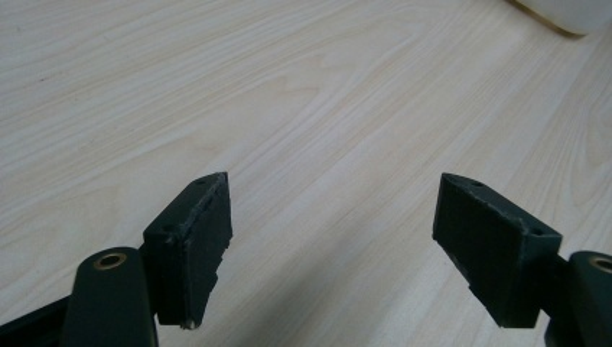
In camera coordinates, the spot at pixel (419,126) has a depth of 20.8 centimeters.
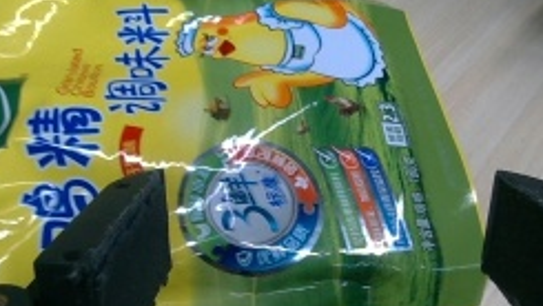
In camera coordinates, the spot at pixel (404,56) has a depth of 19.5 centimeters.
